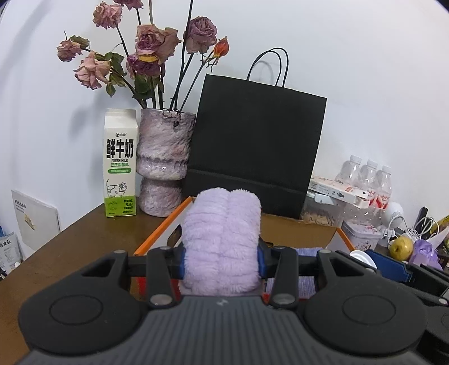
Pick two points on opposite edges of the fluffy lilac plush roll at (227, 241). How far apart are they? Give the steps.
Real span: about 4.3 cm
Opposite edges: (182, 241), (257, 242)
Span in the image = sqrt((257 - 182)^2 + (242 - 241)^2) = 75 px
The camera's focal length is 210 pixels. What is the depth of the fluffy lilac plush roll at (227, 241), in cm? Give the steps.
Distance = focal length * real span / span in the image = 210 * 4.3 / 75 = 12.0 cm
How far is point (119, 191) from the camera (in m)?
0.409
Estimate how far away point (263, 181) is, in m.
0.418
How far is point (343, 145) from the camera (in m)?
0.488
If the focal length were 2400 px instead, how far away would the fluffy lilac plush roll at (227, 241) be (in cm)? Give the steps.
Distance = focal length * real span / span in the image = 2400 * 4.3 / 75 = 137.6 cm
